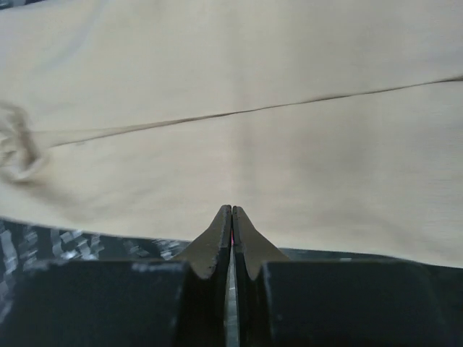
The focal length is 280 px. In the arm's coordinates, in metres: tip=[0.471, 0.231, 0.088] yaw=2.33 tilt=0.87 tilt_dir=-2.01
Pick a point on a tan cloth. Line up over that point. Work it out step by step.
Tan cloth: pixel (357, 173)
Spot straight below the gripper: (268, 195)
Offset right in the image ≈ 0.062 m
Offset up in the image ≈ 0.017 m
Image right, in the arm's axes = (cos(yaw), sin(yaw)) = (cos(2.33), sin(2.33)) = (-0.688, 0.725)
Image up, in the arm's axes = (-sin(yaw), cos(yaw)) = (-0.725, -0.688)
Move = offset right × image right + offset up × image up = 0.062 × (-0.688, 0.725) + 0.017 × (-0.725, -0.688) = (-0.055, 0.033) m
Target = tip + move = (0.471, 0.231) + (-0.055, 0.033) = (0.416, 0.264) m
Length of the move = √((-0.055)² + 0.033²) = 0.064 m
Already lined up (within 0.02 m)? 0.064 ≥ 0.02, so no
